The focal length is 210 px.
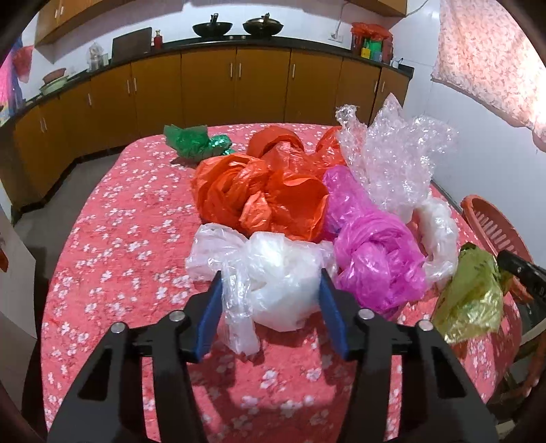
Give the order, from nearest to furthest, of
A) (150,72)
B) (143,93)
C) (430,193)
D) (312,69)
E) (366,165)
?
(366,165) → (430,193) → (150,72) → (143,93) → (312,69)

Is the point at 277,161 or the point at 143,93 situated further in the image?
the point at 143,93

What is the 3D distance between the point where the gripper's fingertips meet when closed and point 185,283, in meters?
0.069

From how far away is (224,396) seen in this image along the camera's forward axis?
0.297 feet

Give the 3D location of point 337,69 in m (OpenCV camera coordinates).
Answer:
(0.495, -1.165, 1.241)

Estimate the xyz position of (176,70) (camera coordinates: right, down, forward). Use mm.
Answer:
(-650, -1028, 1041)

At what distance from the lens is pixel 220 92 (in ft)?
4.097

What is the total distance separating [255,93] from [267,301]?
5.074 feet

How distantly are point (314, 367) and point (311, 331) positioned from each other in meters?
0.026

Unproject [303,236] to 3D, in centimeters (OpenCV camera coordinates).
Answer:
(2.2, 1.1, 15.2)

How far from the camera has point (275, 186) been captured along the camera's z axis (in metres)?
0.150

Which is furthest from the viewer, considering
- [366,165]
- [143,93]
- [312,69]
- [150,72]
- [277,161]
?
[312,69]

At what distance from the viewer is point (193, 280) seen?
0.136 metres

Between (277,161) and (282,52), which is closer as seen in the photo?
(277,161)

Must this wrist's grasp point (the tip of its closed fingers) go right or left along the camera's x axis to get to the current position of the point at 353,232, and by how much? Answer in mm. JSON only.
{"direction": "right", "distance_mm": 50}

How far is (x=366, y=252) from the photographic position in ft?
0.370

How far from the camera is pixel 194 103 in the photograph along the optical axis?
49.47 inches

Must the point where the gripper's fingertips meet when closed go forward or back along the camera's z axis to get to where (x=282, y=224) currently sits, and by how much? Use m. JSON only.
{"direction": "forward", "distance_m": 0.021}

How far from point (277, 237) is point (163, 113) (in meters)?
1.587

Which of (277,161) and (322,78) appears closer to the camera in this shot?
(277,161)

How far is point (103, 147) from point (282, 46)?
1589mm

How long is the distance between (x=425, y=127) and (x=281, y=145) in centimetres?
13.0

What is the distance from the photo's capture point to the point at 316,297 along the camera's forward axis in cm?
10.8

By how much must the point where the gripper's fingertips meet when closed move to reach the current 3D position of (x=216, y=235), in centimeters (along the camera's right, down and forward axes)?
(-3.8, -2.5, 0.9)

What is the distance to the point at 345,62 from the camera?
120.5 centimetres

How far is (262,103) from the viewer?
137.5 centimetres

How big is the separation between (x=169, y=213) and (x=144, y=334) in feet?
0.505
